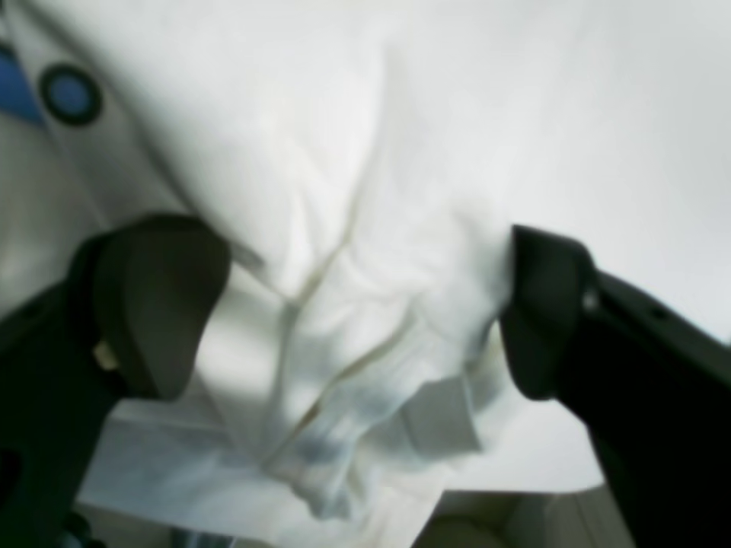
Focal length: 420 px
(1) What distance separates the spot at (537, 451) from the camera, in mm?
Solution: 213 mm
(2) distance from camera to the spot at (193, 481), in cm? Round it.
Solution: 14 cm
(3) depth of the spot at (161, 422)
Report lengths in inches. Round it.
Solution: 5 in
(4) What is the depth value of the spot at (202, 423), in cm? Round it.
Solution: 14 cm
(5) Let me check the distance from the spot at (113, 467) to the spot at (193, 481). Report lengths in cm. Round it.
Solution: 3 cm
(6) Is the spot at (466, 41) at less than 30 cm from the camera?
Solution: yep
